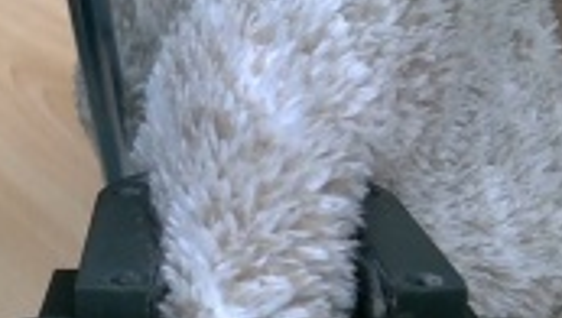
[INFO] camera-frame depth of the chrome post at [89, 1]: 4.3 inches.
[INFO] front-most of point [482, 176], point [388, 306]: Point [388, 306].
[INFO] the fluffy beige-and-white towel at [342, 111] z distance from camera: 3.8 inches.
